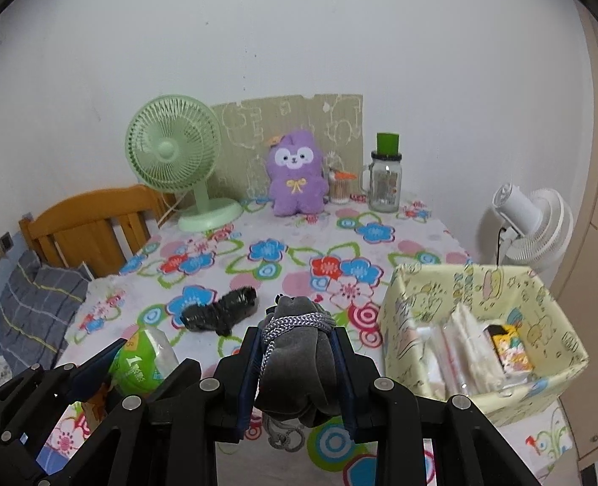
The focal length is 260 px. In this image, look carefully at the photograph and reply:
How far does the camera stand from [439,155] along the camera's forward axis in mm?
652

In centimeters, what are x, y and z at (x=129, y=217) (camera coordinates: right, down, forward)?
(-56.0, -9.8, 72.9)

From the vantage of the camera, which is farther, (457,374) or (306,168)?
(306,168)

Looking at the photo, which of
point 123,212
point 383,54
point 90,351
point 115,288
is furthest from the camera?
point 123,212

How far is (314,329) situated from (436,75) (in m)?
0.760

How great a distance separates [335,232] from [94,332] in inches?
19.15

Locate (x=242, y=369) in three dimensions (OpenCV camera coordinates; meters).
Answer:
(-0.020, 0.044, 0.083)

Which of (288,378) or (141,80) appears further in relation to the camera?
(141,80)

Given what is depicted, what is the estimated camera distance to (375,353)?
0.270 metres

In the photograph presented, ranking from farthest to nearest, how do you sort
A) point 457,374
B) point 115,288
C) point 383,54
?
point 383,54
point 115,288
point 457,374

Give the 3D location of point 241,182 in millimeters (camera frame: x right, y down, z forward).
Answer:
(-161, -174, 718)

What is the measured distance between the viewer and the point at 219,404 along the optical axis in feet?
0.222

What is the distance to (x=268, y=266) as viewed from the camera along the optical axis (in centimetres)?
43.8

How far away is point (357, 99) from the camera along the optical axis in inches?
23.40

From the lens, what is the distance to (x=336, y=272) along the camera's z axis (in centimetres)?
40.9

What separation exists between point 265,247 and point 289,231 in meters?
0.075

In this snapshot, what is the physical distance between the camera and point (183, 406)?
61 mm

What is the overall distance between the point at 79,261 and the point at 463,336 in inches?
48.68

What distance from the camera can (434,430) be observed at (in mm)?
57

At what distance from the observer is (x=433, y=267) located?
24.2cm

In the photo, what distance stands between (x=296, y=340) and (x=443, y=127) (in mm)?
756

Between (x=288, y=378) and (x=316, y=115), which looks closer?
(x=288, y=378)

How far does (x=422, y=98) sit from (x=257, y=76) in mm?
437
